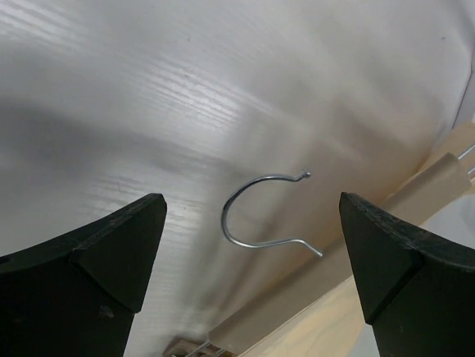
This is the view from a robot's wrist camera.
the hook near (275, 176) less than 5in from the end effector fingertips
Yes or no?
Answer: Yes
